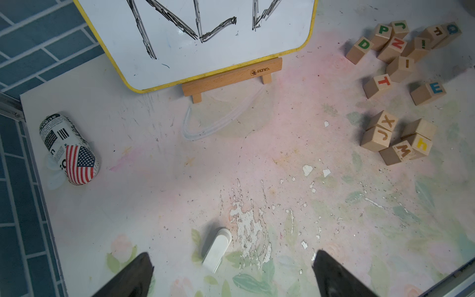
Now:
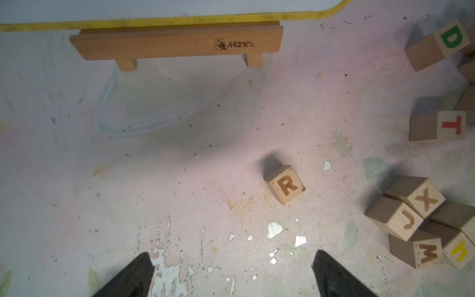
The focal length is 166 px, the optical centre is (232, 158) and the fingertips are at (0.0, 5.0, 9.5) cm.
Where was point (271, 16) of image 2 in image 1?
[274, 55]
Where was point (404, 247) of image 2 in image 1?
[389, 154]
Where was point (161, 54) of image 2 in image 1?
[224, 84]
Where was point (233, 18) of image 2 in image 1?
[256, 60]
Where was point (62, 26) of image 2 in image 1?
[176, 82]
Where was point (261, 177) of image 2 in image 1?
[289, 140]
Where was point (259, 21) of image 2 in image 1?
[268, 59]
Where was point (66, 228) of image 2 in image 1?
[172, 204]
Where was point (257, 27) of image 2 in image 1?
[269, 61]
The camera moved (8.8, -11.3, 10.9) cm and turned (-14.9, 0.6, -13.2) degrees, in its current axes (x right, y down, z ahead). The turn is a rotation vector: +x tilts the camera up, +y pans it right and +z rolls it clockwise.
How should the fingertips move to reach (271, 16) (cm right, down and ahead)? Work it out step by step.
Same point in image 1: (274, 55)
Lens distortion: small, but non-square pixels can throw off triangulation
Depth ≈ 14.6 cm
Right of the camera ≈ 3.5 cm
Down from the camera ≈ -11.7 cm
Offset = (right, down, depth) - fingertips = (3.5, -11.7, 14.6) - (0.0, 5.0, 9.5) = (3.5, -16.7, 5.1) cm
Is that point where the fingertips would close? no
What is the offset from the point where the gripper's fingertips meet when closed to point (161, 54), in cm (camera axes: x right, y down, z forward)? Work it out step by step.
Same point in image 1: (224, 84)
Lens distortion: small
With the camera's turn undone = (224, 84) rotated by (14.9, -0.6, 13.2) degrees = (246, 24)
Shift in x = 246 - 161 = 85 px
Pixels from centre = 246 - 232 = 14 px
Depth = (focal length × move right - pixels from centre × move ahead) / shift = (166 × 8.8 - 14 × 10.9) / 85 = (1460.8 - 152.6) / 85 = 1308.2 / 85 = 15.4 cm
Right of the camera ≈ -6.5 cm
Down from the camera ≈ -9.0 cm
Offset = (right, down, depth) - fingertips = (-6.5, -9.0, 15.4) - (0.0, 5.0, 9.5) = (-6.5, -14.0, 5.9) cm
Is that point where the fingertips would close? no
